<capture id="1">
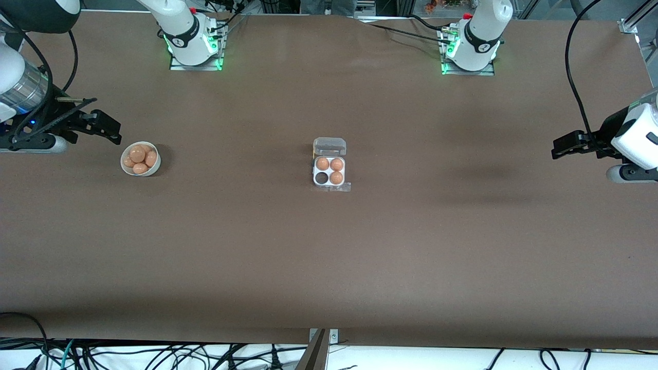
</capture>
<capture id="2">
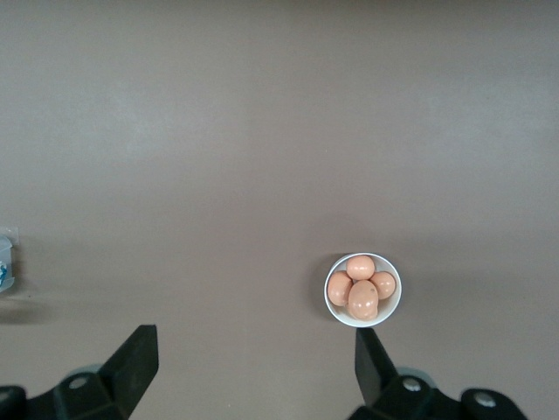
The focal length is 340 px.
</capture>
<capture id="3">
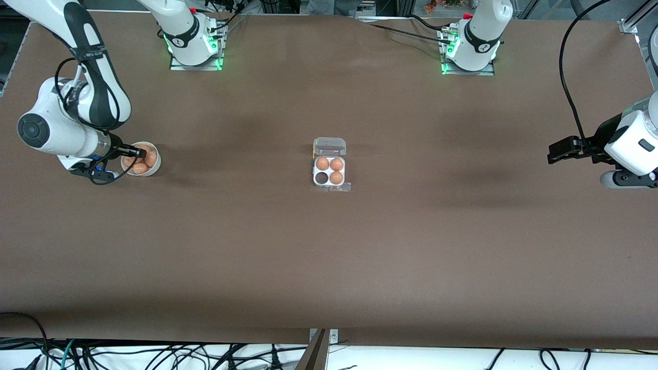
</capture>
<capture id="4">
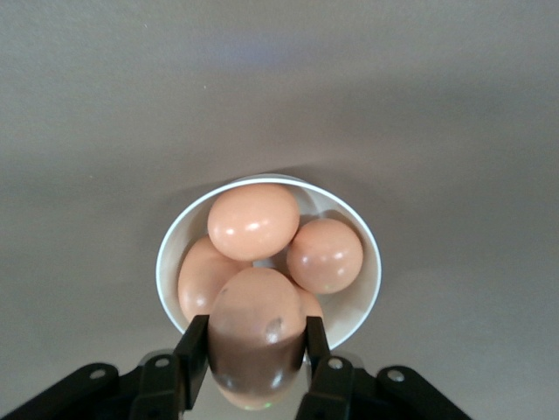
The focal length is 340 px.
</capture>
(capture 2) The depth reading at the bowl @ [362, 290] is 50 cm.
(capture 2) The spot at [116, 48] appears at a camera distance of 51 cm.
